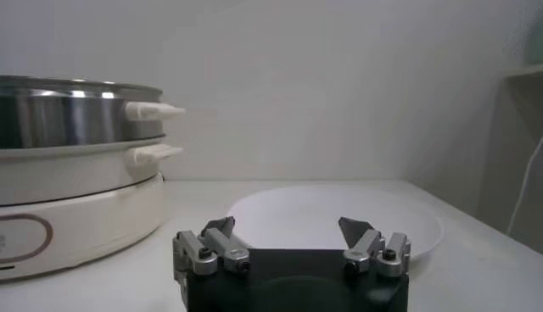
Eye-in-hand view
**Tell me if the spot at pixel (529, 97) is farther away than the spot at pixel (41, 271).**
yes

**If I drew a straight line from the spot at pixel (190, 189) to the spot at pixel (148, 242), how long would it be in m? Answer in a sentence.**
The actual distance between the spot at pixel (190, 189) and the spot at pixel (148, 242) is close to 0.291 meters.

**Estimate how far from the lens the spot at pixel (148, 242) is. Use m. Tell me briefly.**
The depth of the spot at pixel (148, 242) is 0.400 meters.

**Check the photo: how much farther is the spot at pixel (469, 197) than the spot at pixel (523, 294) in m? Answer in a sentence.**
Subtracting the depth of the spot at pixel (523, 294) from that of the spot at pixel (469, 197) gives 0.490 meters.

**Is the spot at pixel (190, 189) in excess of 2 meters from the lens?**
no

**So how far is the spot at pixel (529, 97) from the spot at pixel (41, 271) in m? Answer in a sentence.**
A straight line from the spot at pixel (529, 97) to the spot at pixel (41, 271) would be 1.030 meters long.

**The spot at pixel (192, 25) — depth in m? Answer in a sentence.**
In camera coordinates, the spot at pixel (192, 25) has a depth of 0.707 meters.

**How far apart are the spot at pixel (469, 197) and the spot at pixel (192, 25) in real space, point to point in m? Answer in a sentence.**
The distance from the spot at pixel (469, 197) to the spot at pixel (192, 25) is 0.869 meters.

